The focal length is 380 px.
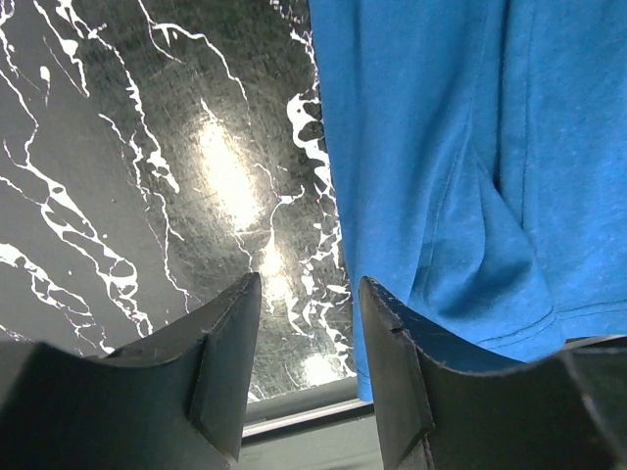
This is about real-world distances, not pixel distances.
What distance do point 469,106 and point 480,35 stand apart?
3.3 cm

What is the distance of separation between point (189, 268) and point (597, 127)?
256 mm

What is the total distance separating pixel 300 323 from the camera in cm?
27.0

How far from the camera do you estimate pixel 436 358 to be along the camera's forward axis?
72mm

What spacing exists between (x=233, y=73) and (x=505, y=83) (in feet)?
0.477

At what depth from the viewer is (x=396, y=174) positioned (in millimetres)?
207

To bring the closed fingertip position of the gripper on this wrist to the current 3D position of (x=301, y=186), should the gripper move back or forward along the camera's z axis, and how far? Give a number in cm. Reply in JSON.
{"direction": "forward", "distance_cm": 8.1}

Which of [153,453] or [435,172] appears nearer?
[153,453]

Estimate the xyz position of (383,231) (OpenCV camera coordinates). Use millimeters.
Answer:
(39, -4, 218)

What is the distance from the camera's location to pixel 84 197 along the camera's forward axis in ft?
0.760

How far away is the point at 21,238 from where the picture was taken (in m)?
0.242

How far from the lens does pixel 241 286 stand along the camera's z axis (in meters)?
0.129

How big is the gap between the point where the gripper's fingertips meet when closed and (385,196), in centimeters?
8.6

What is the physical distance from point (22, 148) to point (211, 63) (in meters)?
0.123

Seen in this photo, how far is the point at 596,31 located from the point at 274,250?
0.684 feet

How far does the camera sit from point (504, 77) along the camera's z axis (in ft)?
0.660

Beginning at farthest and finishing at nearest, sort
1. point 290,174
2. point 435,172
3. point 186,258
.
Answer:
point 186,258 → point 290,174 → point 435,172

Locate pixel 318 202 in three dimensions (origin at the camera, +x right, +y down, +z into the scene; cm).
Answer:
(0.2, -2.2, 23.5)

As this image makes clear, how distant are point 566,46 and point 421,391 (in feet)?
0.681

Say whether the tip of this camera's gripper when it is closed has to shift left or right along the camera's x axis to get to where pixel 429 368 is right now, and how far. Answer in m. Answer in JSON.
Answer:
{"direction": "right", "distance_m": 0.022}

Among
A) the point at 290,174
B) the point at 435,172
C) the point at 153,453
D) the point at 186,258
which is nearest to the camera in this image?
the point at 153,453

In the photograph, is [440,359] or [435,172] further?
[435,172]

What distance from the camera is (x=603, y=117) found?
0.206m

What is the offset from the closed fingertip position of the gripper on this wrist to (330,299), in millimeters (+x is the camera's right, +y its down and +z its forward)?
(13, 22, 113)

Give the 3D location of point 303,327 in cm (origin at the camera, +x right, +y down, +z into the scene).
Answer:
(-0.8, 6.3, 27.2)

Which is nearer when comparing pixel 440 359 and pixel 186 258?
pixel 440 359

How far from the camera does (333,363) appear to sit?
285mm
